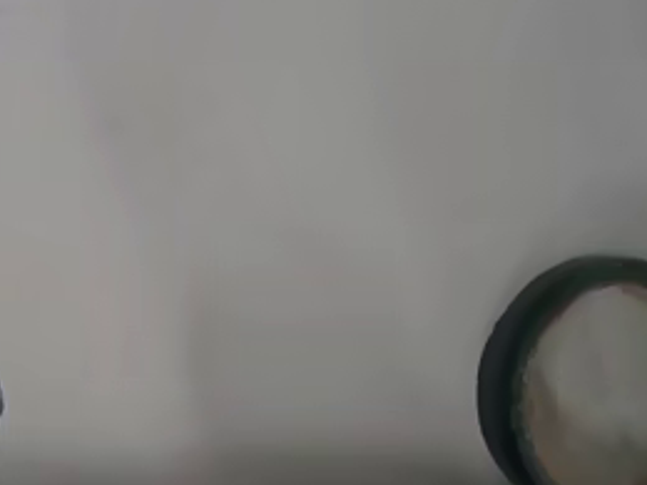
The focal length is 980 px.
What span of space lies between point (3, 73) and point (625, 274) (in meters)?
0.099

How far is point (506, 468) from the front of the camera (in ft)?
0.509

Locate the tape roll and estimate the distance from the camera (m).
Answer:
[511, 419], 0.149 m

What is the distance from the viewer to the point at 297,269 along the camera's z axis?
0.151 m

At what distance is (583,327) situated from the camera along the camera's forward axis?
16.0cm

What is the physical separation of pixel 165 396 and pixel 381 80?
5.9cm

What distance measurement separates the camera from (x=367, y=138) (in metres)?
0.156

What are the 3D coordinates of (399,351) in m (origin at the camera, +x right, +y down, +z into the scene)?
(0.012, 0.017, 0.156)

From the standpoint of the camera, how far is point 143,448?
0.469 feet

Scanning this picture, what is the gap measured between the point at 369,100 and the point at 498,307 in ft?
0.128

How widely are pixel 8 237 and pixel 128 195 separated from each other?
1.8cm

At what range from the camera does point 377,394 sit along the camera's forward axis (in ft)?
0.507

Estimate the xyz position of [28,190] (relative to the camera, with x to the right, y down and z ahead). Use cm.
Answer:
(-4.3, -0.8, 14.0)

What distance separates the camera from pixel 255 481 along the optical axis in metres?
0.148

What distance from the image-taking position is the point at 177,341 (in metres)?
0.145
